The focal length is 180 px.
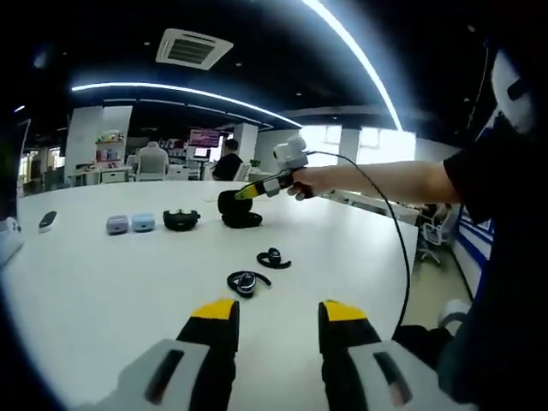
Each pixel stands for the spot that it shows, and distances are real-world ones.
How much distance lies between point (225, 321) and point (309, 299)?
124mm

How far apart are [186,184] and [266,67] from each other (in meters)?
2.833

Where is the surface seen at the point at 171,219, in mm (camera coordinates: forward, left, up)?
(289, 194, -7)

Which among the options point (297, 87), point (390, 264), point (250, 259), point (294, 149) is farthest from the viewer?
point (297, 87)

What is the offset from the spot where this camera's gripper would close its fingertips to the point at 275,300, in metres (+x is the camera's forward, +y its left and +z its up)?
(0.048, 0.000, -0.037)

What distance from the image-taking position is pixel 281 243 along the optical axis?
0.320 m

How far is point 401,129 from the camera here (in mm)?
3312

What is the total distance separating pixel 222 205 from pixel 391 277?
35.8cm

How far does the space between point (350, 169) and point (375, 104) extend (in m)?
4.057

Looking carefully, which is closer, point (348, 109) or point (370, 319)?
point (370, 319)

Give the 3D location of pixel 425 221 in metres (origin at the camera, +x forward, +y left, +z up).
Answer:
(2.236, -2.410, -0.088)

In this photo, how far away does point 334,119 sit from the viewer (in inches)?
181.30

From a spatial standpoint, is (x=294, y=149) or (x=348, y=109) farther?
(x=348, y=109)

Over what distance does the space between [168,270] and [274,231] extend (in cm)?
23.3

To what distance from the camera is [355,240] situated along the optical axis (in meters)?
0.391

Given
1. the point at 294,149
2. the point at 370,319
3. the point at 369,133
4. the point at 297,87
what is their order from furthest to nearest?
the point at 369,133
the point at 297,87
the point at 294,149
the point at 370,319

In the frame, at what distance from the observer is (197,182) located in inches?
37.13

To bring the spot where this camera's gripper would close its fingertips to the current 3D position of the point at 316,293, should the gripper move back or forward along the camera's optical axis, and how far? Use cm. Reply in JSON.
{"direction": "forward", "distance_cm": 6.8}

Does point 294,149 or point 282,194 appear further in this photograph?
point 282,194

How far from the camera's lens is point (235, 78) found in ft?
8.939

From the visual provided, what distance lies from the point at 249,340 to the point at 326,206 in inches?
27.29

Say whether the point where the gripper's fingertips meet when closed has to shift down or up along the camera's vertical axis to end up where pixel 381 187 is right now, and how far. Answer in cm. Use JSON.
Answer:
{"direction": "up", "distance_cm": 10.8}

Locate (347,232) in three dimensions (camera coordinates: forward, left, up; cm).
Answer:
(43.9, -17.7, -4.2)

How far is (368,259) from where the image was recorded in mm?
292

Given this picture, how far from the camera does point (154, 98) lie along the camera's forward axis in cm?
314.5

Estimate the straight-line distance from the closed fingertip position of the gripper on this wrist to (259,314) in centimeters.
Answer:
5.1

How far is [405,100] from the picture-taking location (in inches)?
90.76
